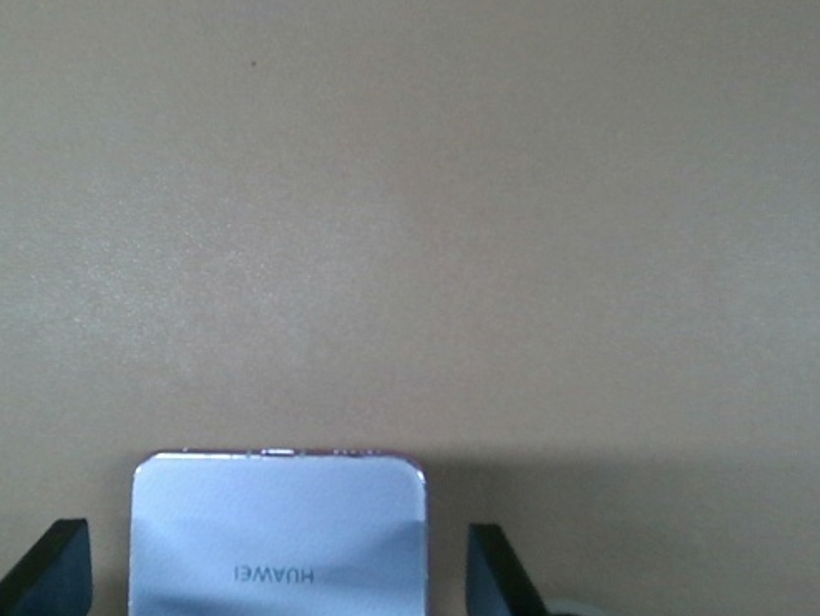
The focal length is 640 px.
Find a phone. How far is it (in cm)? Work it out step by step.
Position in the image: (278, 570)
Endpoints: (130, 575), (425, 575)
Apparent size = 425 - 130 = 295 px
Physical size ~ 7.3 cm
Depth = focal length * physical size / apparent size = 640 * 7.3 / 295 = 15.8 cm
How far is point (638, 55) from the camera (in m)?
0.19
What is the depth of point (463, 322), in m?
0.18
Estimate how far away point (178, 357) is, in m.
0.18
